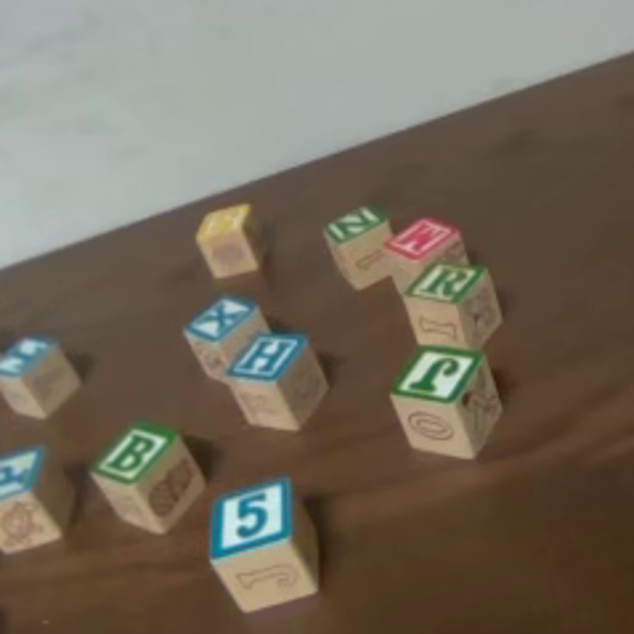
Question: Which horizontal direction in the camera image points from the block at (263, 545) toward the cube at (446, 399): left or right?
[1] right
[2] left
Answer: [1]

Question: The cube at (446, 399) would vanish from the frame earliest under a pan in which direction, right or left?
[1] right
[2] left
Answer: [2]

